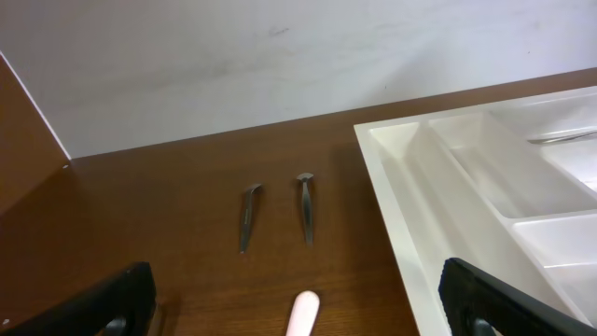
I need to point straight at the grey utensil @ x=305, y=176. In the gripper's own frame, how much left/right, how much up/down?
Right 0.8cm / down 12.8cm.
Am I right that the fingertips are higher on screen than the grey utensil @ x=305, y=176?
No.
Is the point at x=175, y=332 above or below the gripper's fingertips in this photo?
Below.
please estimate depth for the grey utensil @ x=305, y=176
43.1cm.
